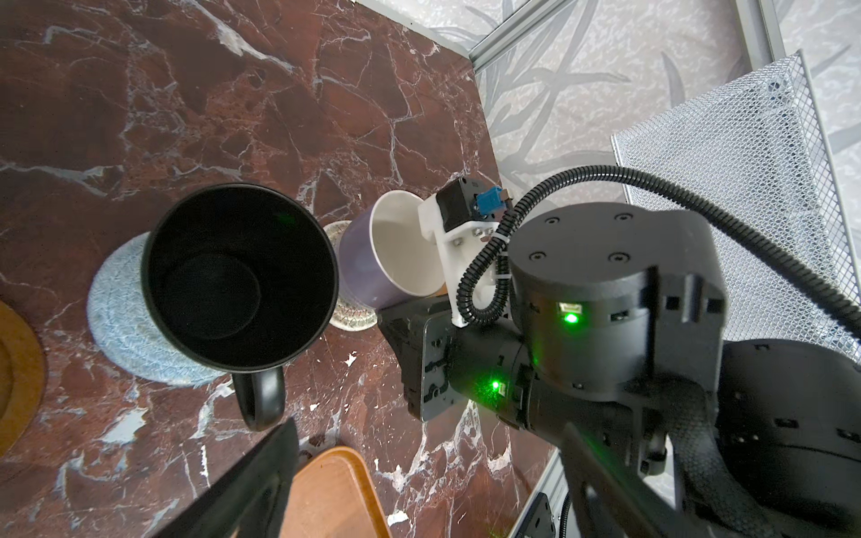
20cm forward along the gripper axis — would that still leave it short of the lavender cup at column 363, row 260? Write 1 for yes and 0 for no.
0

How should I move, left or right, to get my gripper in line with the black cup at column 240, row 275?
left

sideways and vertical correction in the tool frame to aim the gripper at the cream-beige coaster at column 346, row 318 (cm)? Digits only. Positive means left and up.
7.7, -8.6

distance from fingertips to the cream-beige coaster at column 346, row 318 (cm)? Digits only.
21.6

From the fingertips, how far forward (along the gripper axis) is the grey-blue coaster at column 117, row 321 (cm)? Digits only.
9.4

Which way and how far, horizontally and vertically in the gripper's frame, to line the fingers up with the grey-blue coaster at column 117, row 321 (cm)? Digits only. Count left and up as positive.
19.1, -2.3

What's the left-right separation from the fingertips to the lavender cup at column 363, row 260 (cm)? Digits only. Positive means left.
4.9

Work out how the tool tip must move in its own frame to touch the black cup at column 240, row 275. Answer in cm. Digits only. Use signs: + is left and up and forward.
14.1, -2.0, 14.4

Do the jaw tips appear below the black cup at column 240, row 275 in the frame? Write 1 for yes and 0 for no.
1

